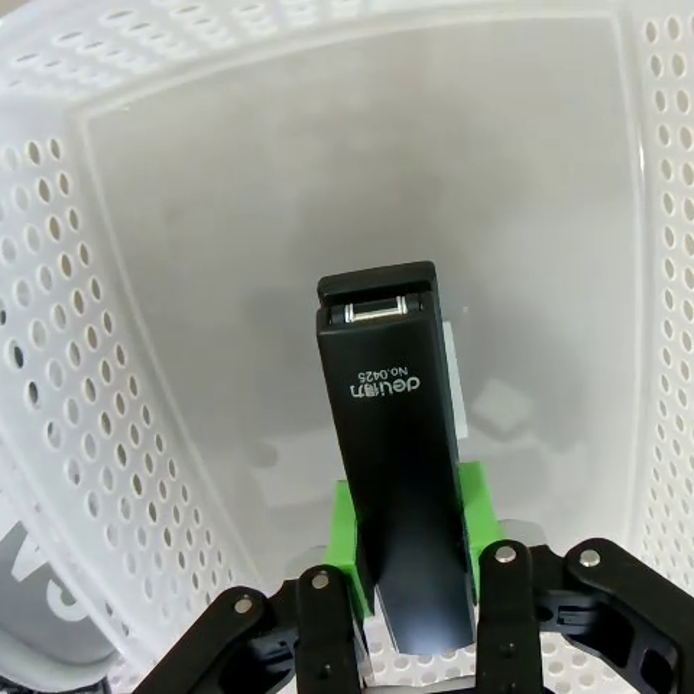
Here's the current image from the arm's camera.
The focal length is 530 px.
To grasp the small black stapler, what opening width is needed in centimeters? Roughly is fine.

3

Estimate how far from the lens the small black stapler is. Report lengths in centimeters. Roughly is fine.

12

